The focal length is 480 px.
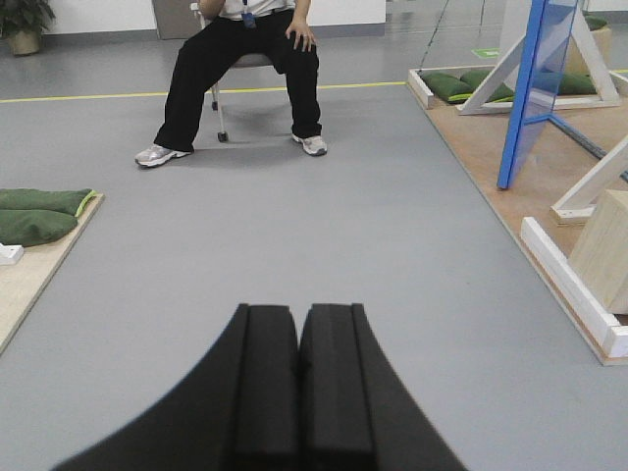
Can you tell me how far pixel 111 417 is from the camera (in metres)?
1.115

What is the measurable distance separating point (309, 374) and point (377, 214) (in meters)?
1.741

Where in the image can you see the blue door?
[538, 83]

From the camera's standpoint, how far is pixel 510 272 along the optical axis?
149.3 cm

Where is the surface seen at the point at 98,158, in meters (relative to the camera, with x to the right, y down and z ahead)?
(-0.996, -0.269, 2.389)

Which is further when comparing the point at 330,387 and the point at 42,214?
the point at 42,214

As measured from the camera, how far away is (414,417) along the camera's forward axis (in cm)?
10.0

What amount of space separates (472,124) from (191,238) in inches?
62.03

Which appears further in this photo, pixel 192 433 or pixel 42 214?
pixel 42 214

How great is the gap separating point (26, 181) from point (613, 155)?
2335 millimetres

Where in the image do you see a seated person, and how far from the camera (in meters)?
(218, 59), 2.178 meters

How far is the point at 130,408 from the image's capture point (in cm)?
113.3

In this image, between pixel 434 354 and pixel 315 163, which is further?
pixel 315 163

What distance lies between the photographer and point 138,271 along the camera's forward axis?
5.207 ft

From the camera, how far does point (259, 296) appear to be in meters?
1.447

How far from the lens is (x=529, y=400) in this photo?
1105 mm

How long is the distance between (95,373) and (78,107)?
7.603 ft

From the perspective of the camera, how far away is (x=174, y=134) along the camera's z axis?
2.258 meters

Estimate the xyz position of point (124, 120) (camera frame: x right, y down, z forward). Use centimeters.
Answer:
(-103.5, -54.3, 283.7)
